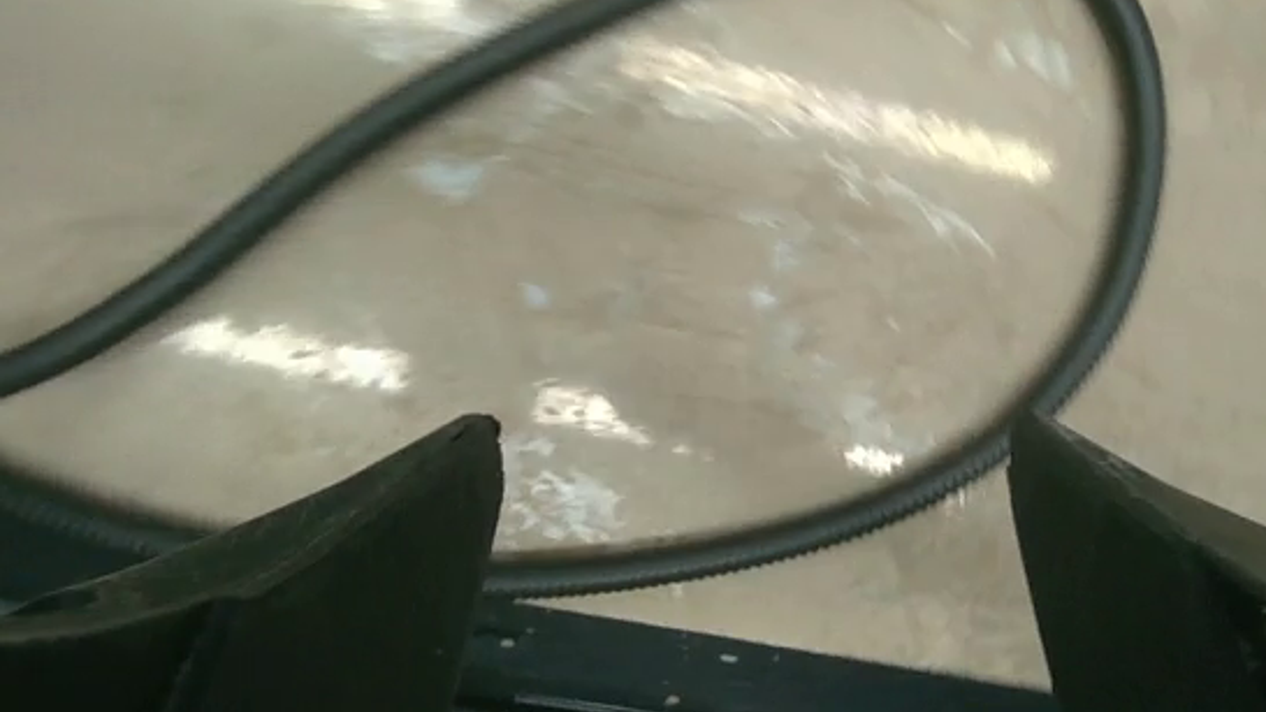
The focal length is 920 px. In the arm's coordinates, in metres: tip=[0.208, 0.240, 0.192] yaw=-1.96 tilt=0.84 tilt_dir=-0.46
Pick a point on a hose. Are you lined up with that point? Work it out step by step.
Hose: pixel (42, 509)
Going straight down, the gripper lands at: (724, 360)
Gap right in the image ≈ -0.222 m
Gap up in the image ≈ -0.044 m
Image right, in the arm's axes = (cos(yaw), sin(yaw)) = (cos(-1.96), sin(-1.96)) = (-0.379, -0.925)
Image up, in the arm's axes = (-sin(yaw), cos(yaw)) = (0.925, -0.379)
Move = gap right * image right + gap up * image up = -0.222 * (-0.379, -0.925) + (-0.044) * (0.925, -0.379) = (0.043, 0.222) m
New position = tip + move = (0.208, 0.240) + (0.043, 0.222) = (0.251, 0.462) m
Distance to move = sqrt(0.043^2 + 0.222^2) = 0.226 m
Lined up (within 0.02 m)? 0.226 >= 0.02, so no
